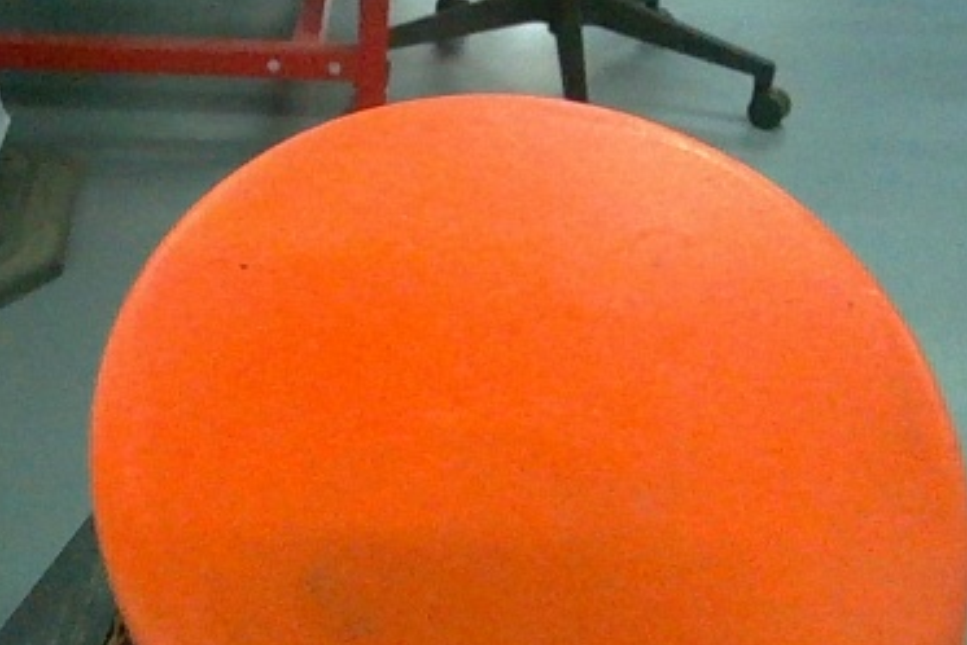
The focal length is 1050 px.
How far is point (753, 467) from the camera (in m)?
0.061
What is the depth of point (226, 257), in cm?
6.4
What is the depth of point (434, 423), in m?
0.062
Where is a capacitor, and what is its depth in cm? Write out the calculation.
Location: (532, 454)
Edges: (92, 467), (965, 467)
Apparent size = 965 - 92 = 873 px
True size ~ 5.3 cm
Depth = focal length * true size / apparent size = 1050 * 5.3 / 873 = 6.4 cm
